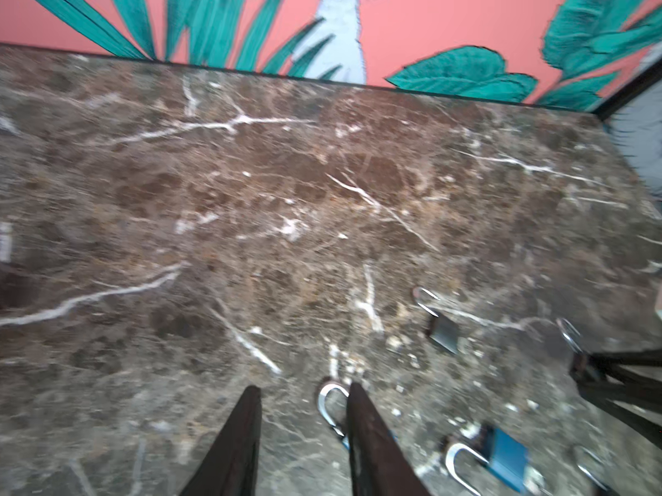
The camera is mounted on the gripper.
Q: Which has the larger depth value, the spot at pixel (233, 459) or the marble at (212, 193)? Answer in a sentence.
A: Of the spot at pixel (233, 459) and the marble at (212, 193), the one farther from the camera is the marble at (212, 193).
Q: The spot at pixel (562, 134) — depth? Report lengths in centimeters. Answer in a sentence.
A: From the look of it, the spot at pixel (562, 134) is 59.1 centimeters from the camera.
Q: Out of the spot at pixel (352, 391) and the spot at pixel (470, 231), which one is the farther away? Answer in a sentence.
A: Of the spot at pixel (352, 391) and the spot at pixel (470, 231), the one farther from the camera is the spot at pixel (470, 231).
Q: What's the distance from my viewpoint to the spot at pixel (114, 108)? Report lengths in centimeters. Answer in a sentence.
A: The z-distance from the camera to the spot at pixel (114, 108) is 30.4 centimeters.
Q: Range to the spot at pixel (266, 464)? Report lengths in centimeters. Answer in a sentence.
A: The z-distance from the camera to the spot at pixel (266, 464) is 22.7 centimeters.
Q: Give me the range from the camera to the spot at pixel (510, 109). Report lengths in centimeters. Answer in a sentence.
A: Looking through the camera, the spot at pixel (510, 109) is about 57.4 centimeters away.
